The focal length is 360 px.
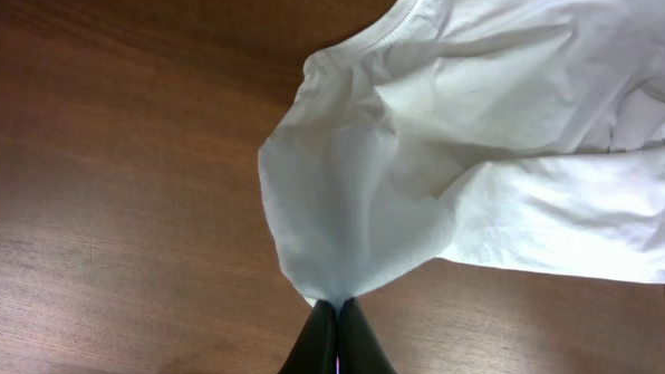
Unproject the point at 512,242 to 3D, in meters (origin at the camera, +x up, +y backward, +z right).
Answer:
(-0.057, -0.367, 0.186)

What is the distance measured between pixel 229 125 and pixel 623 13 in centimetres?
40.7

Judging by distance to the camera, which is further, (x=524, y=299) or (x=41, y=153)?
(x=524, y=299)

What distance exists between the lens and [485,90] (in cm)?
35.5

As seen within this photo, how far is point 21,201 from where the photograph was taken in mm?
331

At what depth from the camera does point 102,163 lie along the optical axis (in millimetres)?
332

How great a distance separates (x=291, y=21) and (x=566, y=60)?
0.904 feet

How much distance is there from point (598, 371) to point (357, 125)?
1.225ft

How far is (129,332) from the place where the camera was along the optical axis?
0.348m

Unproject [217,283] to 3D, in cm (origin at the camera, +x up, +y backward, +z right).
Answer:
(-9.2, -34.9, -11.0)

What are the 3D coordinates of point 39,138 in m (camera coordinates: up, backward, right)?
(0.043, -0.327, -0.261)

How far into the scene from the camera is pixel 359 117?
0.347 m

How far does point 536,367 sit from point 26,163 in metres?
0.539

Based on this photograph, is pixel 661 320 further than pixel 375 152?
Yes

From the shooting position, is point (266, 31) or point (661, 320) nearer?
point (266, 31)

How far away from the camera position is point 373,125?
1.138 feet

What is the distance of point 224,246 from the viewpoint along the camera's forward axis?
34.6cm

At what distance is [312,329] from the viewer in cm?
7.4

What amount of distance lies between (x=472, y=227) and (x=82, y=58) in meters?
0.397

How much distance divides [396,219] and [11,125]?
0.360 m

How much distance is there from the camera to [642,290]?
377 mm
